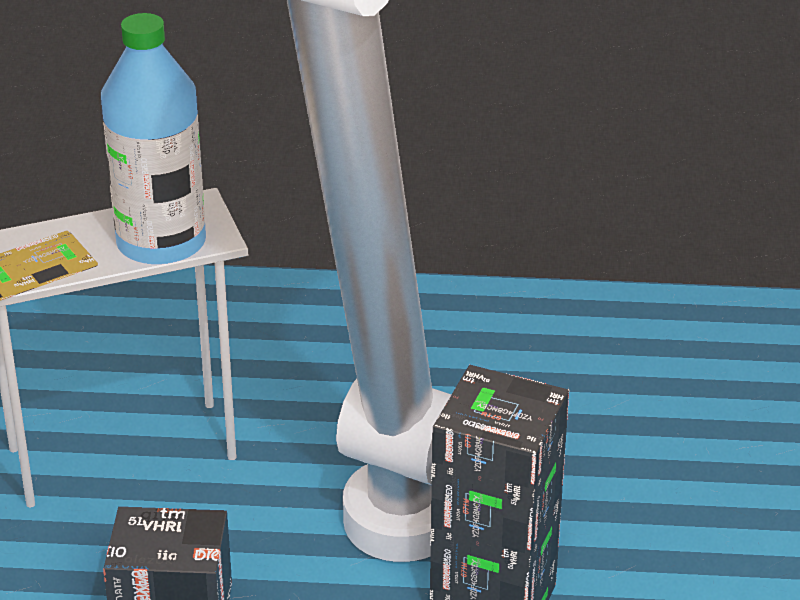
<question>how much deeper in the frame is the surface at (625,427) than the bottle at (153,149)</question>
<answer>around 0.24 metres</answer>
<question>how much deeper in the frame is the surface at (659,285) than the box at (497,488)</question>
<answer>around 0.45 metres</answer>
<question>What's the distance to the surface at (376,518) from the camera position?</question>
<answer>around 1.55 metres</answer>
<question>The surface at (312,15) vs the surface at (79,228): is the first one nearer the camera? Answer yes or no.</question>
<answer>yes</answer>
<question>I need the actual distance from the surface at (376,518) to the surface at (625,427), not the on-screen one.</question>
<answer>around 0.26 metres</answer>
